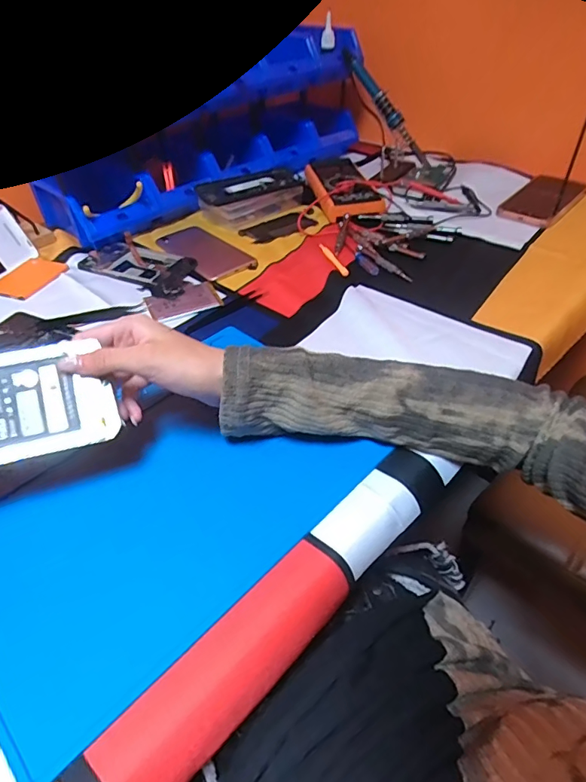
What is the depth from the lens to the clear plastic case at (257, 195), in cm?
72.3
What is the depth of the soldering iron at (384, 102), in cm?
76.0
